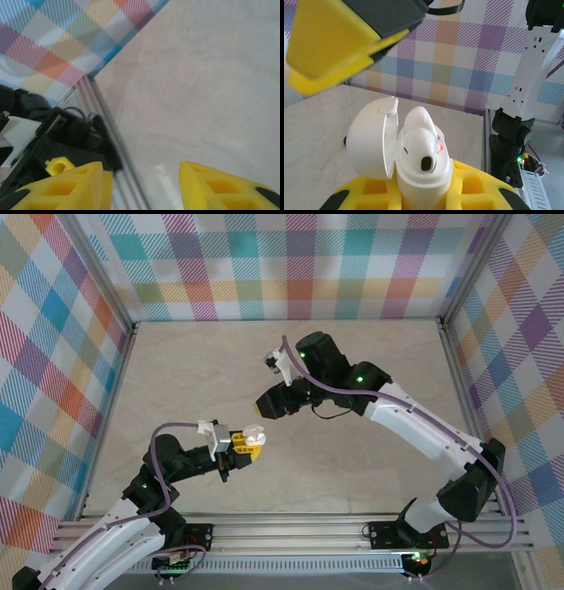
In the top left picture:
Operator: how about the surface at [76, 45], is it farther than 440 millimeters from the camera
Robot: Yes
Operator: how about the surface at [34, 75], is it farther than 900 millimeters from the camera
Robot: No
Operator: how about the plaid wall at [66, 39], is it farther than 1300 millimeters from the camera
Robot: No
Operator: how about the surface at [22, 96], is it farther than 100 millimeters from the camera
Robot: Yes
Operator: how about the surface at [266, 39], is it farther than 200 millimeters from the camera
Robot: Yes
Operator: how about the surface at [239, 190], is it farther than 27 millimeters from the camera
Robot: Yes
